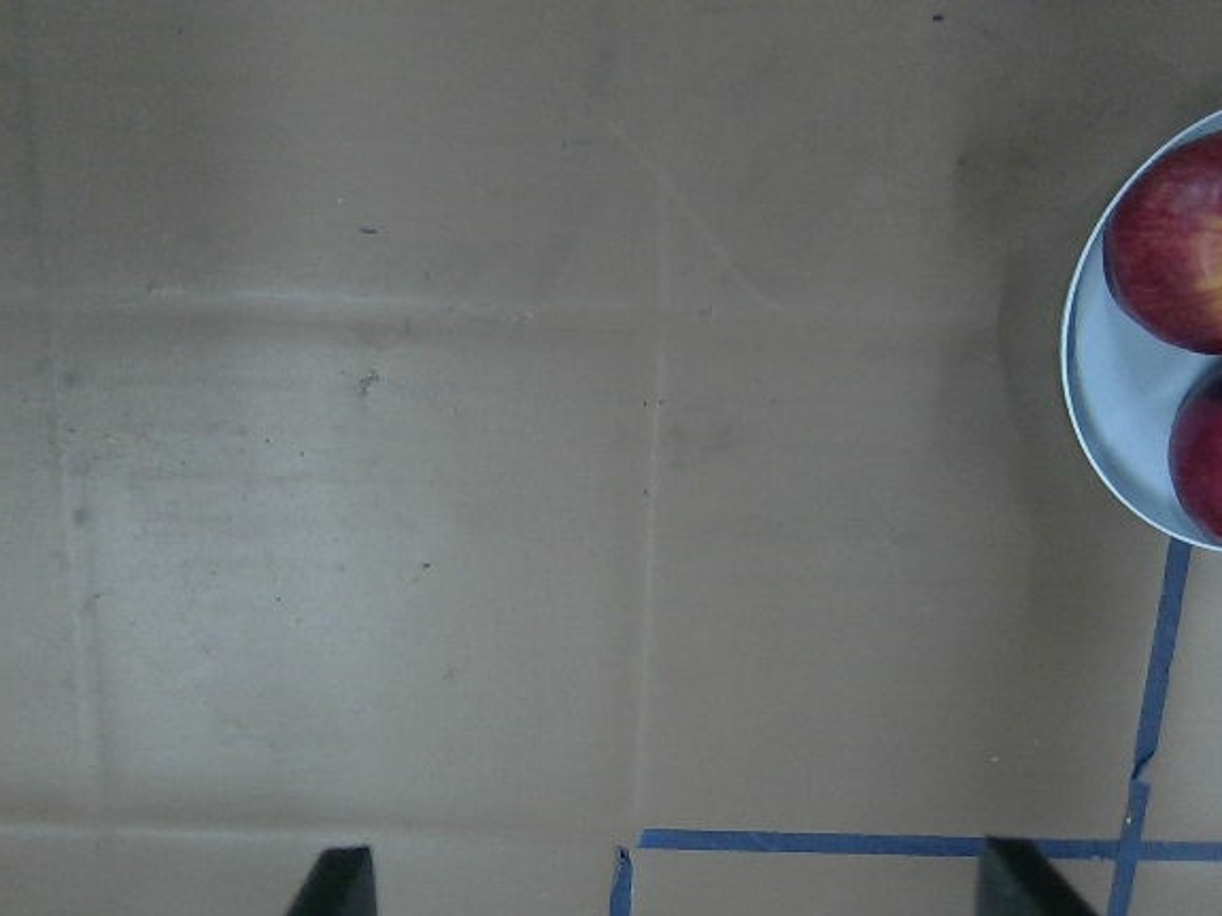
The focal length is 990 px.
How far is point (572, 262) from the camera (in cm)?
40.5
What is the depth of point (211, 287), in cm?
40.6
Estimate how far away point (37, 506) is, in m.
0.425
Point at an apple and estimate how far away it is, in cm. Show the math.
Location: (1191, 228)
Edges: (1187, 143), (1187, 349)
Apparent size = 349 - 143 = 206 px
True size: about 7.3 cm
Distance = focal length * true size / apparent size = 990 * 7.3 / 206 = 35.1 cm
